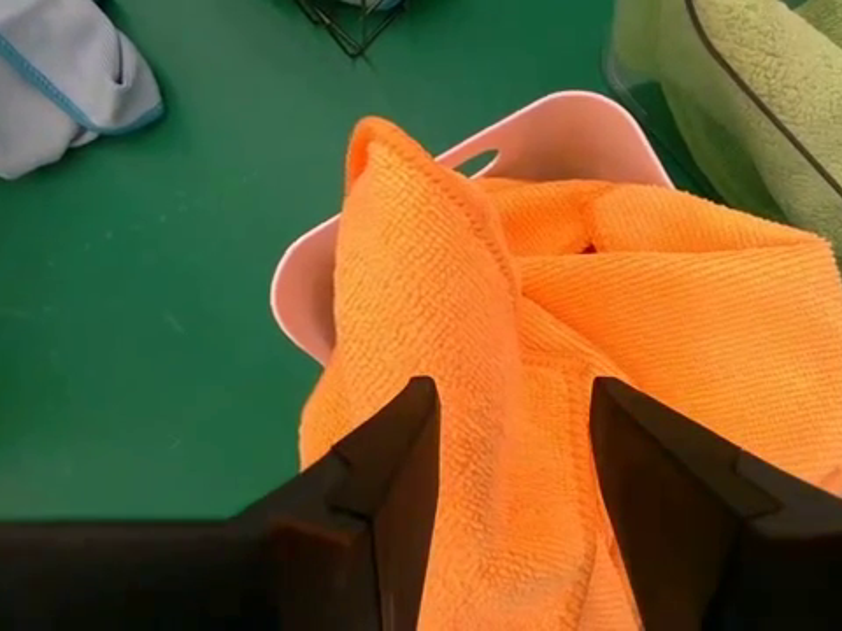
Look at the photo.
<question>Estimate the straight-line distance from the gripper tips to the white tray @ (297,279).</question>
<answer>approx. 10.9cm</answer>
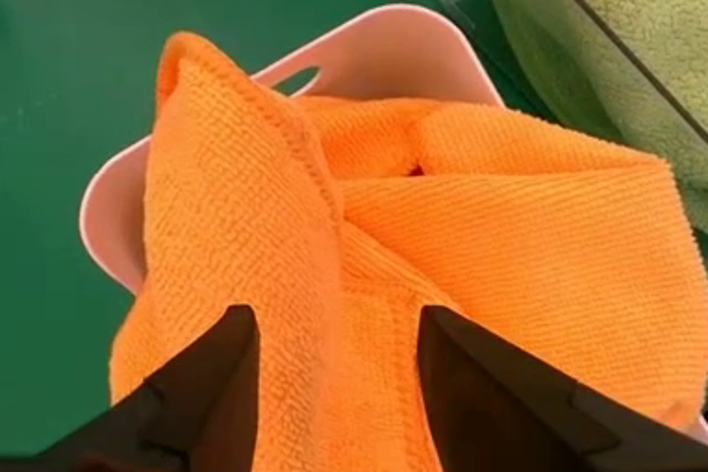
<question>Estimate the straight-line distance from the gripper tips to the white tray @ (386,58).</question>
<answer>approx. 13.1cm</answer>
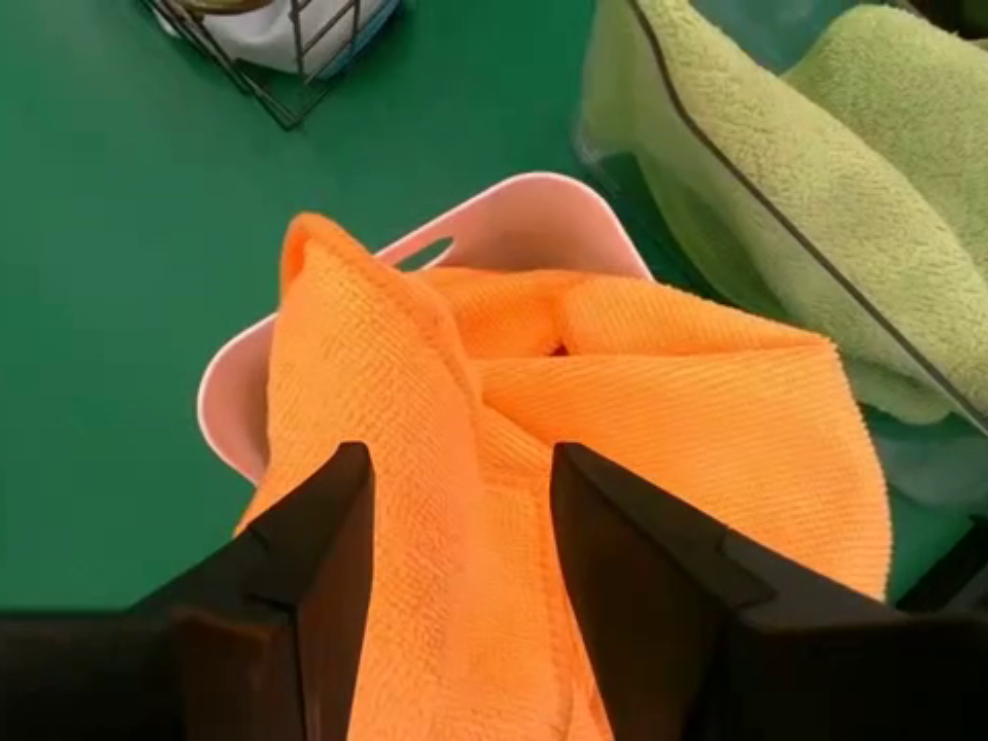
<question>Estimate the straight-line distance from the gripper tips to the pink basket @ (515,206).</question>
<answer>approx. 12.6cm</answer>
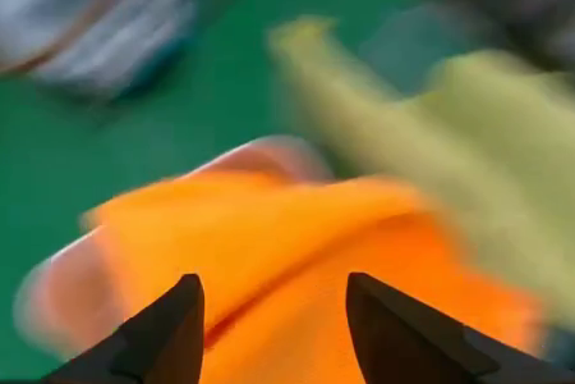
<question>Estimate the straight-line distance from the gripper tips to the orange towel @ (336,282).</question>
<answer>approx. 6.2cm</answer>
